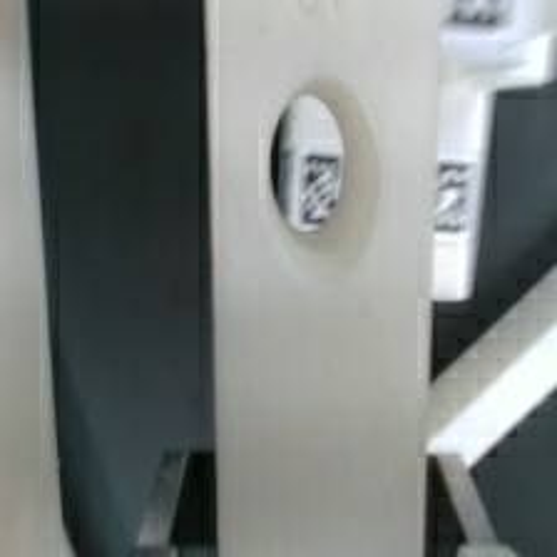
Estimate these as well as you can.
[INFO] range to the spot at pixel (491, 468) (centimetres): 25.8
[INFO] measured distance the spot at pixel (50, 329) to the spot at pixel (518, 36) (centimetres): 24.1
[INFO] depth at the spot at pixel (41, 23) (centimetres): 20.9
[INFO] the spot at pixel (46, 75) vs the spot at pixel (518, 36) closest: spot at pixel (518, 36)
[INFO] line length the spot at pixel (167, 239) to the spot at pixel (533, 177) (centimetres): 21.8
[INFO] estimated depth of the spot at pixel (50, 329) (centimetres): 22.8
